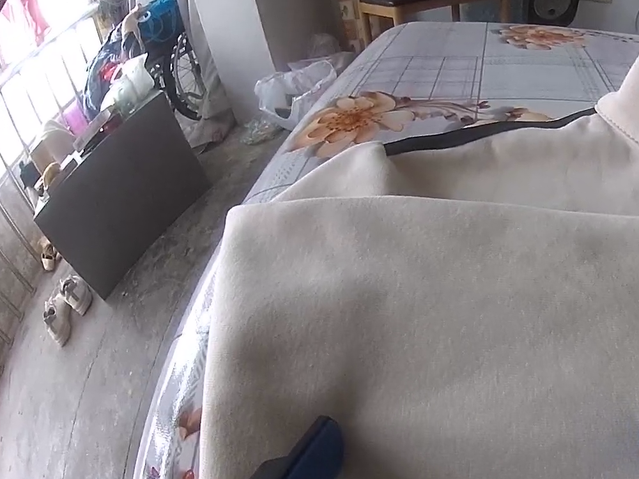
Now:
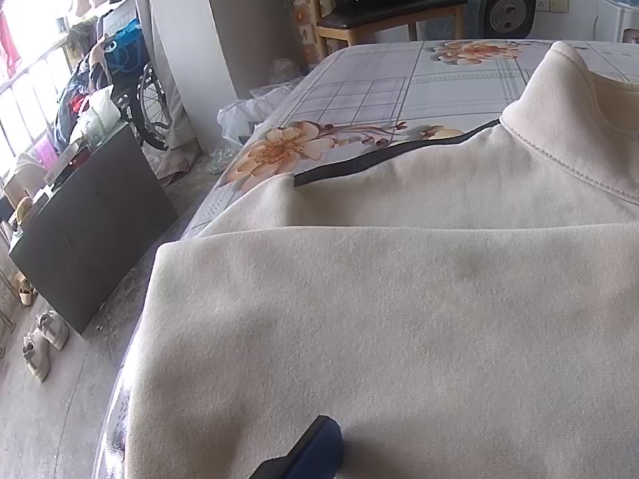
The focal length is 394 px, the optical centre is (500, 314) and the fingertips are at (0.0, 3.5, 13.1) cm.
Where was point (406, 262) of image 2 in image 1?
[527, 240]
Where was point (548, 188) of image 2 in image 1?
out of view
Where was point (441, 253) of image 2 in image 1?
[562, 234]
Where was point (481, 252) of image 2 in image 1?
[599, 236]
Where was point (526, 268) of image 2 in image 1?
out of view
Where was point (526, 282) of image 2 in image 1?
out of view
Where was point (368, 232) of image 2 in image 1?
[484, 207]
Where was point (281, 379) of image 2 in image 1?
[394, 359]
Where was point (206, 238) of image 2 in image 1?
[291, 202]
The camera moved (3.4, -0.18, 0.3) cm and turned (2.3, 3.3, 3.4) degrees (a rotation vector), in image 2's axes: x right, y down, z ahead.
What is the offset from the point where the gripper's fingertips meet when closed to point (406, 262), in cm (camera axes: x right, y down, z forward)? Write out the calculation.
Same point in image 1: (527, 240)
Lens distortion: small
Corrected for the turn = (527, 240) rotated by (-2.3, -3.3, -3.4) degrees = (500, 256)
Shift in x = 500 - 406 = 94 px
Pixels from centre = 500 - 500 = 0 px
Depth = (focal length · move right - pixels from centre · move ahead) / shift = (394 · 3.4 - 0 · 0.3) / 94 = (1339.6 - 0) / 94 = 1339.6 / 94 = 14.3 cm
Right of the camera = (x - centre x) · depth / focal length = (406 - 500) · 14.3 / 394 = -3.4 cm
Down from the camera = (y - centre y) · depth / focal length = (262 - 314) · 14.3 / 394 = -1.9 cm
From the fingertips = (right, down, depth) - fingertips = (-3.4, -1.9, 14.3) - (0.0, 3.5, 13.1) = (-3.4, -5.4, 1.2) cm
Would the fingertips close on that exact spot? no
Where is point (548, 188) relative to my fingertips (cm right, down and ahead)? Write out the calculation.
Same point in image 1: out of view, so can't triangulate
Depth ≈ 18.0 cm
Right of the camera ≈ 2.3 cm
Down from the camera ≈ -6.0 cm
From the fingertips = (right, down, depth) - fingertips = (2.3, -6.0, 18.0) - (0.0, 3.5, 13.1) = (2.3, -9.5, 4.9) cm
Would the fingertips close on that exact spot? no
